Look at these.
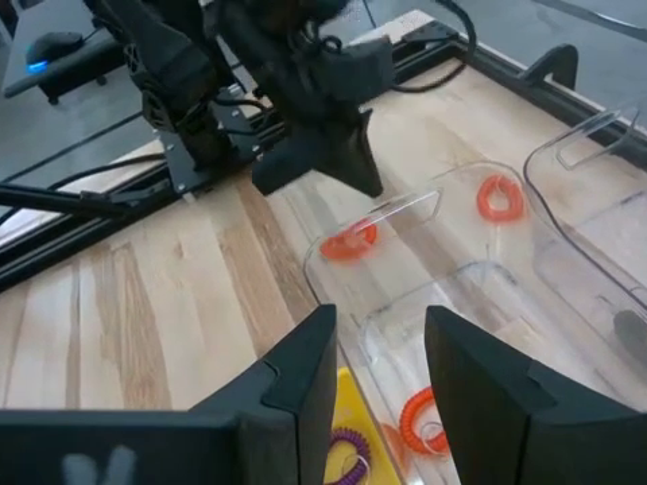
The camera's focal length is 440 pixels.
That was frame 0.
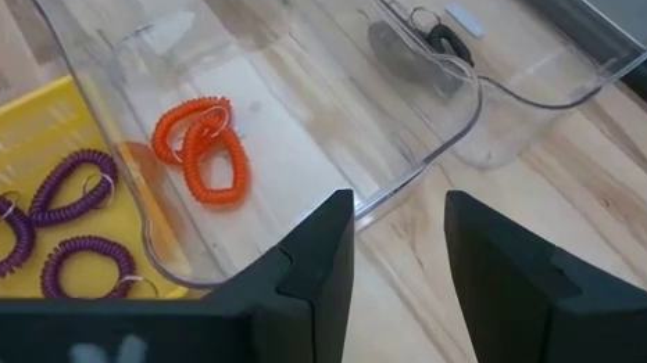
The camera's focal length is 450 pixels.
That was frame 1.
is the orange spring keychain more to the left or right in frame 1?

Left.

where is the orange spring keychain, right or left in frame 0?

Right.

